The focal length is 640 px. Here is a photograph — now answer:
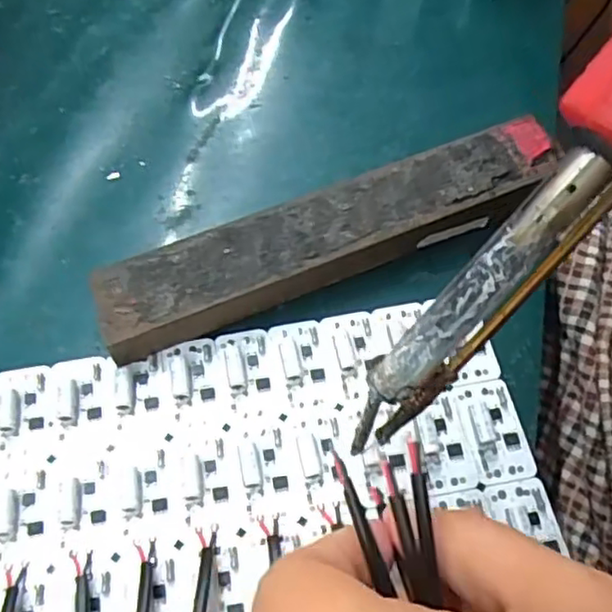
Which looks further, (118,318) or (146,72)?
(146,72)

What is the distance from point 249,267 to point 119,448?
0.252 feet

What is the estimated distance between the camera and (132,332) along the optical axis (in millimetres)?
219

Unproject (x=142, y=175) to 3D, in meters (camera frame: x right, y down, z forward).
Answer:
(-0.070, -0.056, 0.275)

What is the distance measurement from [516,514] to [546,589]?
0.08m

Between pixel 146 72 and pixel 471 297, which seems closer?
pixel 471 297

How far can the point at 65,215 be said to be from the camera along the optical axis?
0.868ft

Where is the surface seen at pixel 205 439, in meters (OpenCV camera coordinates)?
(-0.034, 0.046, 0.220)

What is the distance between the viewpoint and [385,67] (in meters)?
0.31

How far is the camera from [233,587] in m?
0.20

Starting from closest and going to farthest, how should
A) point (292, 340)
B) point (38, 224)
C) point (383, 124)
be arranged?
1. point (292, 340)
2. point (38, 224)
3. point (383, 124)

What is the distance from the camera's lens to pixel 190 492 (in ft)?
0.68

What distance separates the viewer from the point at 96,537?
20.4 cm

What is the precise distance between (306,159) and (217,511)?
152mm

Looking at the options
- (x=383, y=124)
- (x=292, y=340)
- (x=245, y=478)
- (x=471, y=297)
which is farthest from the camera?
(x=383, y=124)

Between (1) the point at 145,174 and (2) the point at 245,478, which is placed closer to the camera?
(2) the point at 245,478

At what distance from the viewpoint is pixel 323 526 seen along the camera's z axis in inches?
8.16

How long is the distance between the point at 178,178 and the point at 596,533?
235 millimetres

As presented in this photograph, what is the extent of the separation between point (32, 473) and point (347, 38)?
0.790 feet

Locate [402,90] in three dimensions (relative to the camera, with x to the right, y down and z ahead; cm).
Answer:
(4.5, -10.1, 30.3)

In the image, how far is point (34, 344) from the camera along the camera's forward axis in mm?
236

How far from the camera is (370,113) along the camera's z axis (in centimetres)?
29.5

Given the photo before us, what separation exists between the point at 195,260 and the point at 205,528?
92mm
